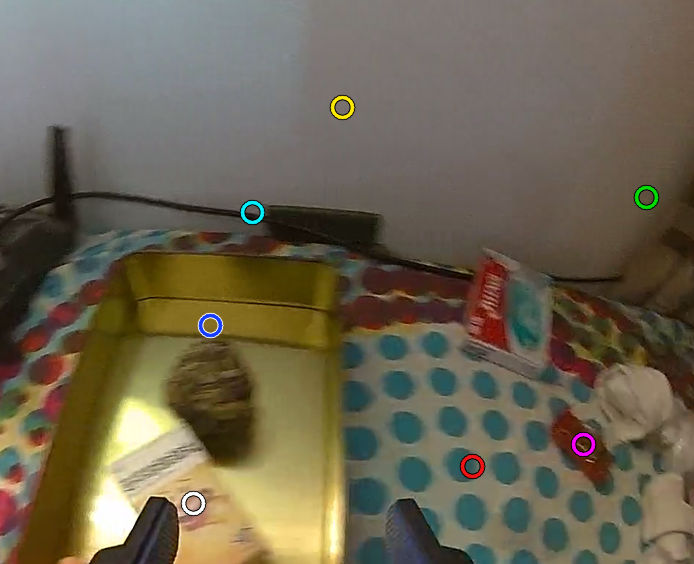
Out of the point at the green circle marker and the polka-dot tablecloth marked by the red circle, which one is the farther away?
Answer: point at the green circle marker
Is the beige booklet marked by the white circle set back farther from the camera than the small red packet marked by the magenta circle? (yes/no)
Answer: No.
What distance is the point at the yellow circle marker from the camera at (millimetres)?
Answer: 334
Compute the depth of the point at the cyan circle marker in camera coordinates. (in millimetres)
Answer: 399
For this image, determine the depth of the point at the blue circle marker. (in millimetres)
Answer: 316
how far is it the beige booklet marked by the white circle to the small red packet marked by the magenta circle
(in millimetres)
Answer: 261
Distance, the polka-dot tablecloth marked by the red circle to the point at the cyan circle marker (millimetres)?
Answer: 278
